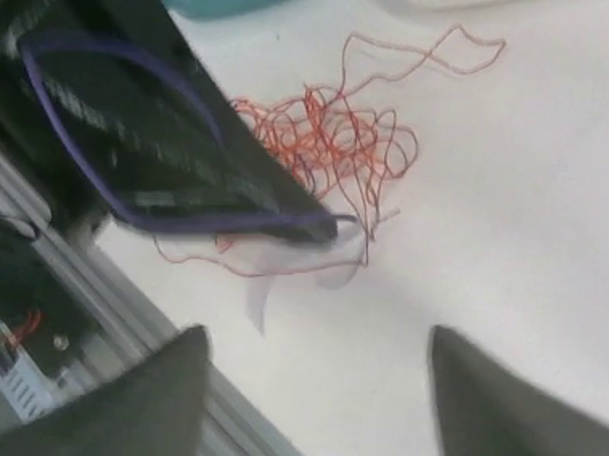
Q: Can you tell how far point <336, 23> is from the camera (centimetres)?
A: approximately 59.7 cm
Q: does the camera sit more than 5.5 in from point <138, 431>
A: no
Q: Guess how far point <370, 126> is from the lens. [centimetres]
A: approximately 54.3 cm
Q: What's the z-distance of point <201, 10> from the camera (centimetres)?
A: approximately 66.0 cm
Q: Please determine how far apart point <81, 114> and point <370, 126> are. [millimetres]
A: approximately 385 mm
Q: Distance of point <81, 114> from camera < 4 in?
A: no
